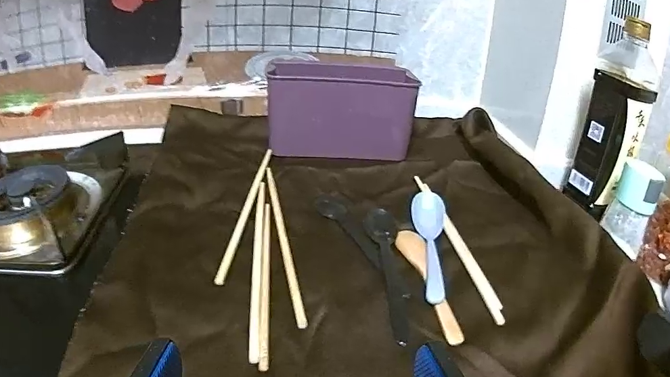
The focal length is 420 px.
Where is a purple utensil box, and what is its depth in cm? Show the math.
Position in the image: (326, 111)
Opposite edges: (268, 107), (413, 114)
Size in pixels = sqrt((413 - 268)**2 + (114 - 107)**2) = 145 px
Actual size ~ 17.7 cm
Depth = focal length * actual size / size in pixels = 420 * 17.7 / 145 = 51.3 cm
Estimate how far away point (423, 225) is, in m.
0.40
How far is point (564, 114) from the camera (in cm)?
43.0
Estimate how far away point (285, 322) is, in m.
0.29
